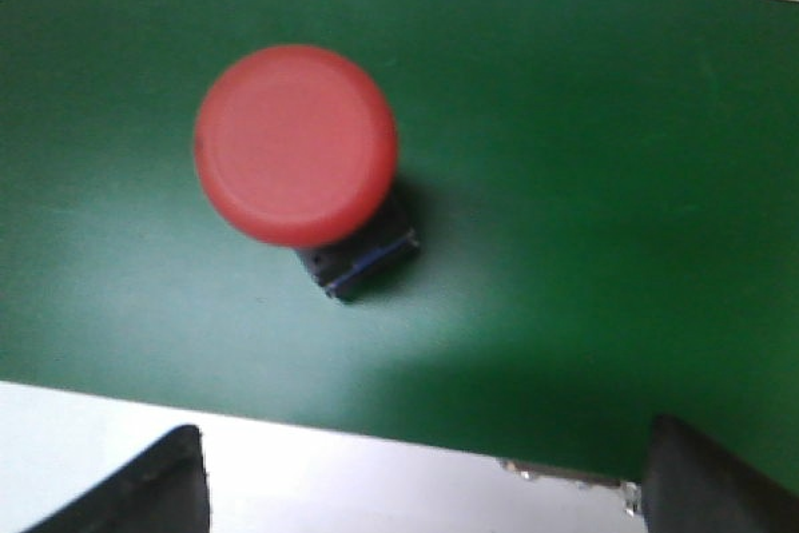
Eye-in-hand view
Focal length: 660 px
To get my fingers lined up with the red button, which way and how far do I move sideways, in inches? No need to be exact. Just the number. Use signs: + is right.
-1
